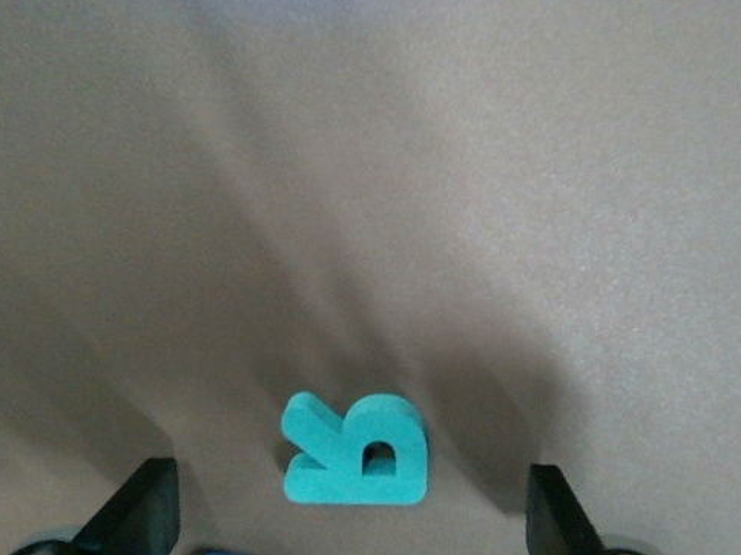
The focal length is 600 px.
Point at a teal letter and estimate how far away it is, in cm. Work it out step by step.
Location: (355, 449)
Opposite edges: (298, 448), (428, 448)
Apparent size = 428 − 298 = 130 px
Actual size ≈ 3.1 cm
Depth = focal length × actual size ÷ apparent size = 600 × 3.1 ÷ 130 = 14.3 cm
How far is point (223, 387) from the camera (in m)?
0.143
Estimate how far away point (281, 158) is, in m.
0.130
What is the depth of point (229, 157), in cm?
13.0
